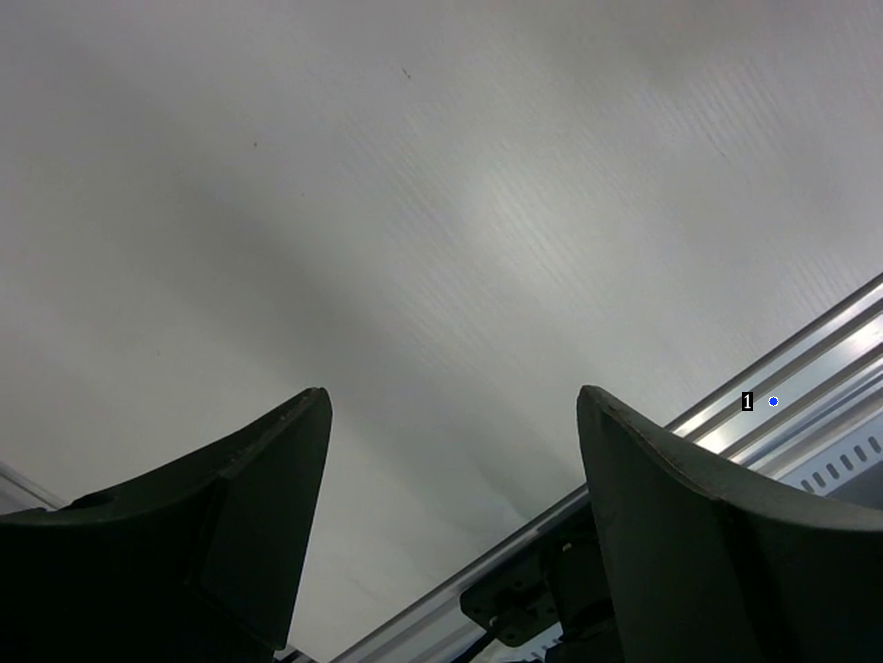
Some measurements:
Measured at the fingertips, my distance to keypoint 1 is 0.306m.
